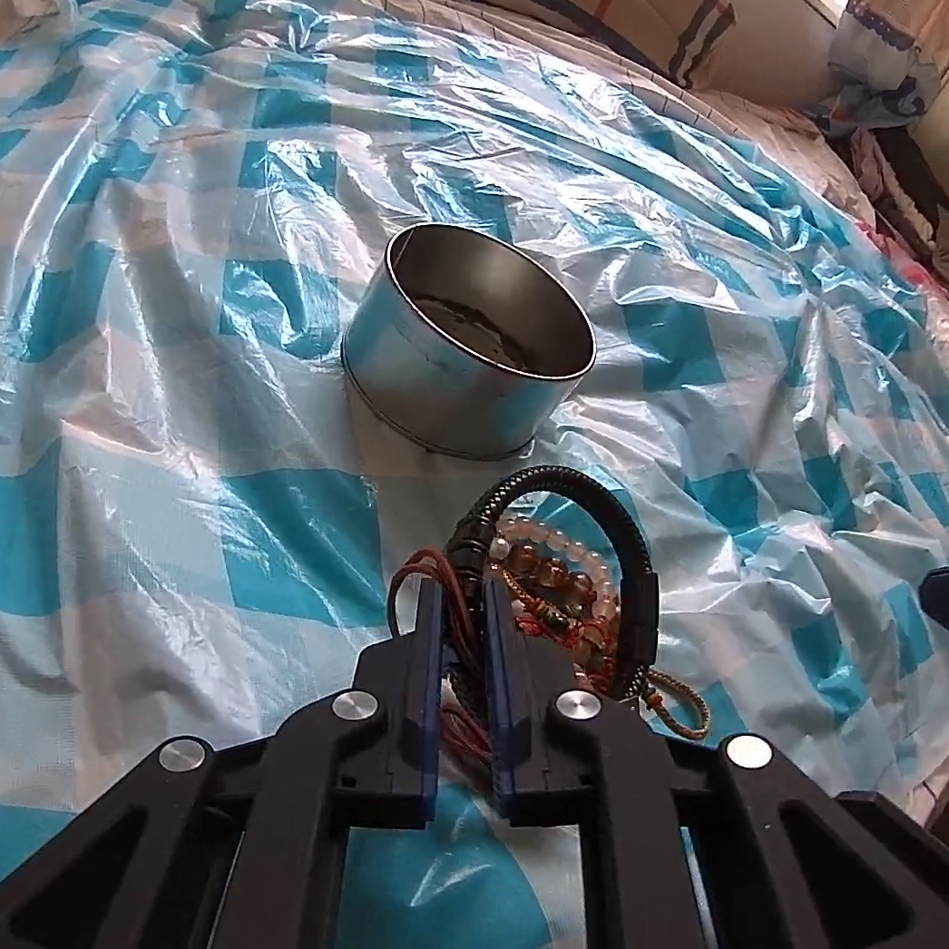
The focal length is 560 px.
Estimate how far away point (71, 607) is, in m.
0.123
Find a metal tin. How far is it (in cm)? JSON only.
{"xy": [470, 321], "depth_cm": 27.7}
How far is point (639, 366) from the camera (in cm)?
30.2
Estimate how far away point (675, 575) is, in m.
0.227
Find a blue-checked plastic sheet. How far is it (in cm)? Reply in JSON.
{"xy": [67, 497], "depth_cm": 13.7}
